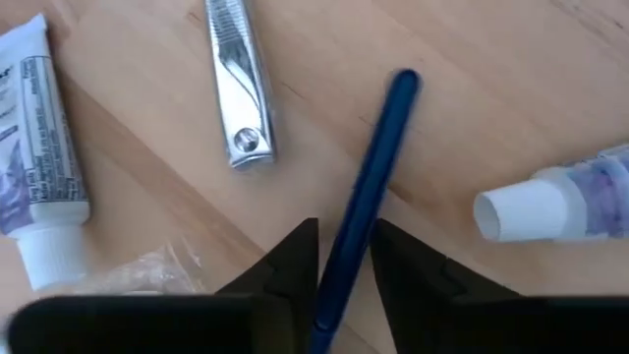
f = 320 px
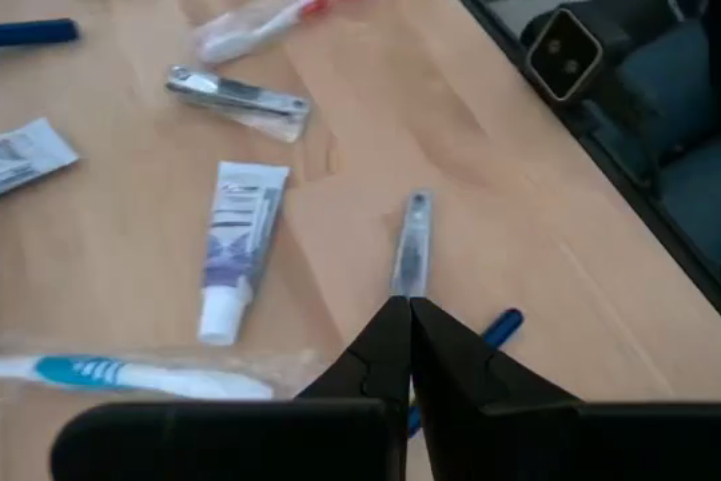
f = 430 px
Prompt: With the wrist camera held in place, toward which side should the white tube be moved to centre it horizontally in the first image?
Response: left

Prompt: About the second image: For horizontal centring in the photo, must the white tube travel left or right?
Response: right

